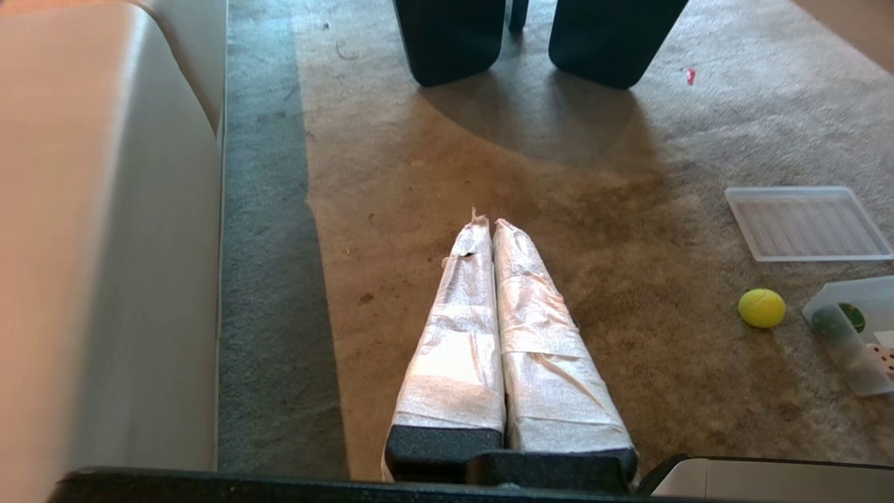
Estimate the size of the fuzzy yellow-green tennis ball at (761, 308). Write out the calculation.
Real size ~ 6.5 cm
Opposite edges: (761, 289), (761, 327)
Size in pixels = 327 - 289 = 38 px
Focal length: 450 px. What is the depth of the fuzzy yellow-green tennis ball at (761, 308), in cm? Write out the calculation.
Distance from the camera = focal length * real size / size in pixels = 450 * 6.5 / 38 = 77.0 cm
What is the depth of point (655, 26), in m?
0.981
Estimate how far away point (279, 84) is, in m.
1.154
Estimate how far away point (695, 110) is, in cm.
110.2
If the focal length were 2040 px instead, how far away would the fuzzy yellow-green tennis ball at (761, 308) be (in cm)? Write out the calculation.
Distance from the camera = focal length * real size / size in pixels = 2040 * 6.5 / 38 = 348.9 cm
